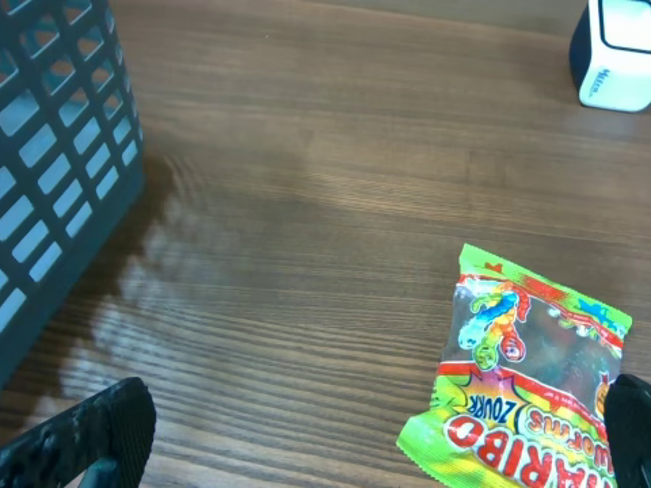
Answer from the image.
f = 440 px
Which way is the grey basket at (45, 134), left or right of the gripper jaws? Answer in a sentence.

In the photo, the grey basket is found to the left of the gripper.

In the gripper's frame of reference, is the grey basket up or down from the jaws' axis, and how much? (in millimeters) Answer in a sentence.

To bring the jaws onto the grey basket vertically in the wrist view, the gripper should travel 19 millimeters up.

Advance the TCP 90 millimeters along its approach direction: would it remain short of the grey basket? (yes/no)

Yes.

